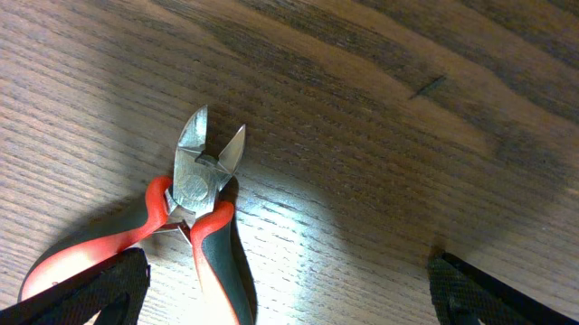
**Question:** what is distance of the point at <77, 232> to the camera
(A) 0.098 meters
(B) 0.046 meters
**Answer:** A

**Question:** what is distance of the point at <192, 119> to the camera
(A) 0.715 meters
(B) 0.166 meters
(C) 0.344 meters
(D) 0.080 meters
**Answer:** D

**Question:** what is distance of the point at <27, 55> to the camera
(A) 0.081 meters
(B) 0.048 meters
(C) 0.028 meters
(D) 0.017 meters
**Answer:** A

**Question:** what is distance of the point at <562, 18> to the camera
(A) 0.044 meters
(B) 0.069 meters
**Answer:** B

